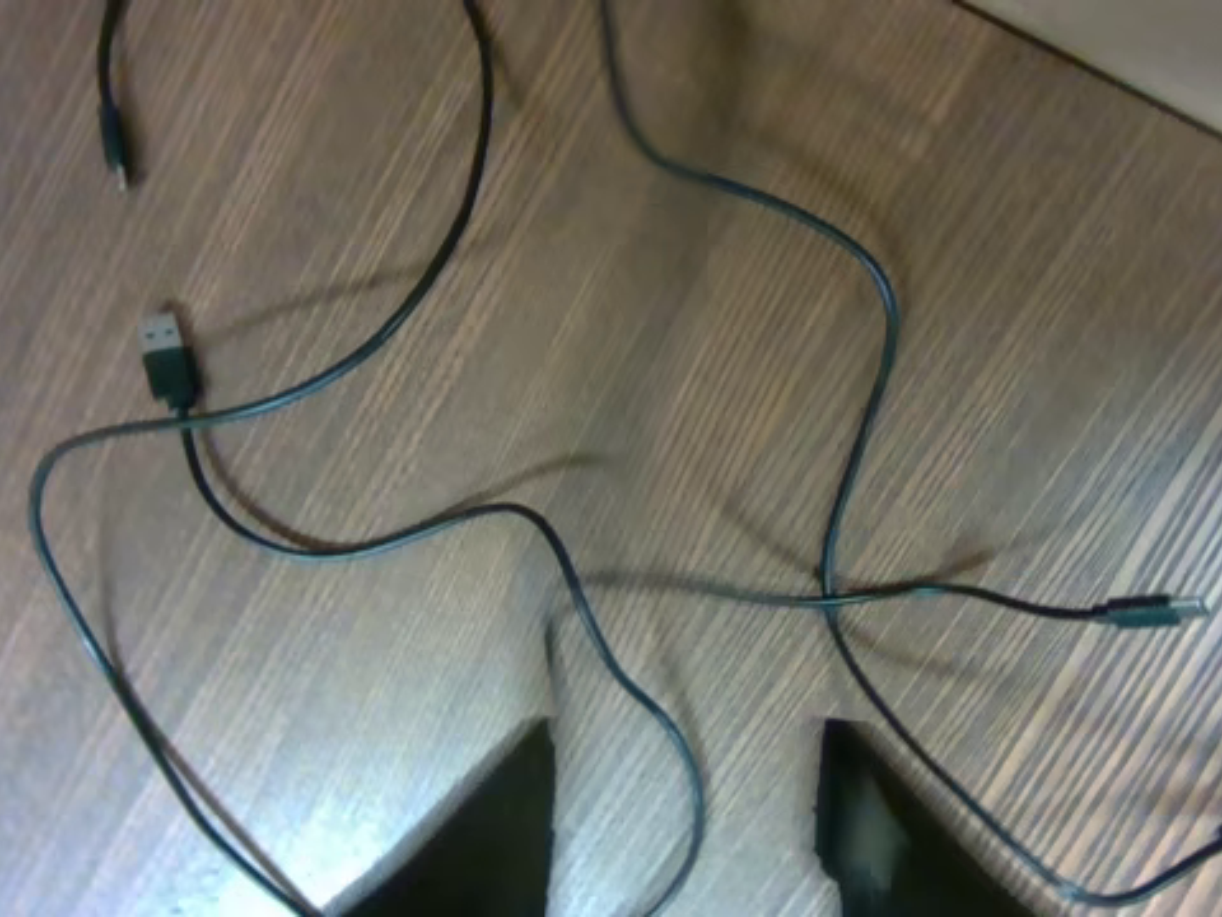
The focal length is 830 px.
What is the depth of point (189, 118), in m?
0.28
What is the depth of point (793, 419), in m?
0.27
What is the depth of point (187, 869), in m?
0.31
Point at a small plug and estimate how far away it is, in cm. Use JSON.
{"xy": [166, 355], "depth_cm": 28.6}
